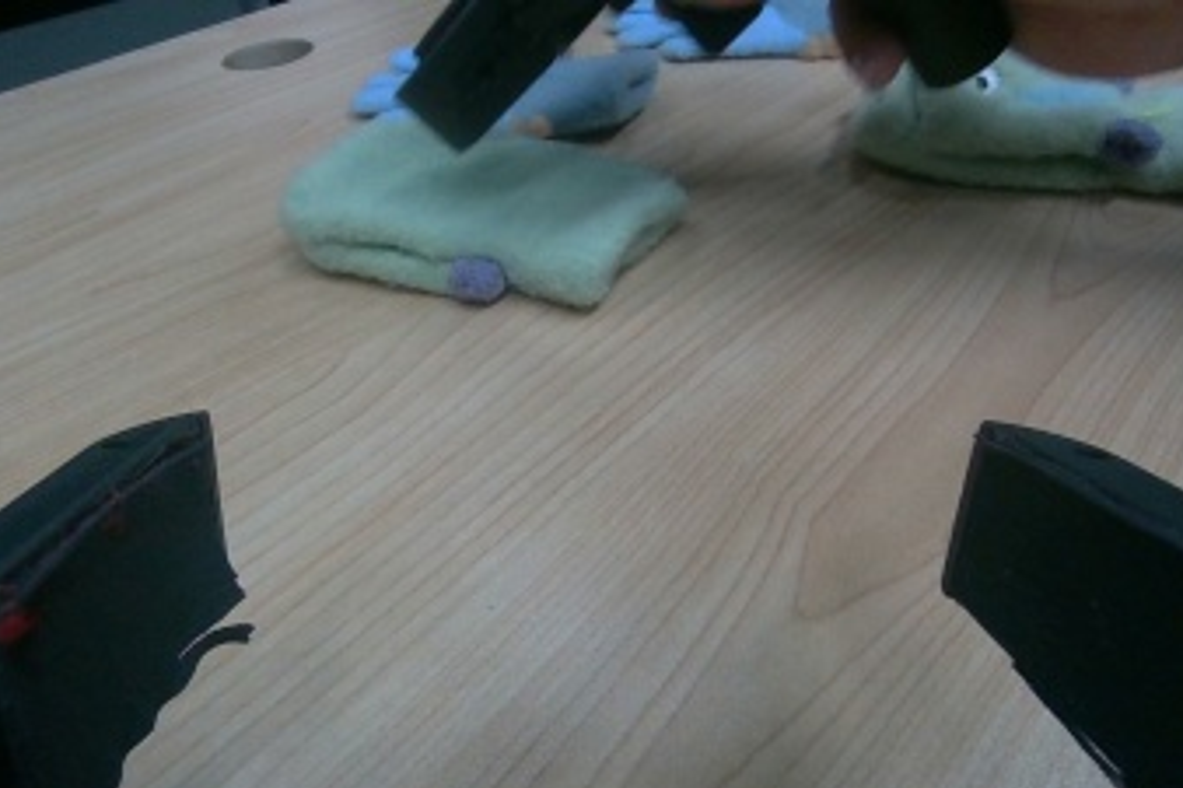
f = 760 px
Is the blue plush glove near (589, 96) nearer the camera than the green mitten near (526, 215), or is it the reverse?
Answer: the green mitten
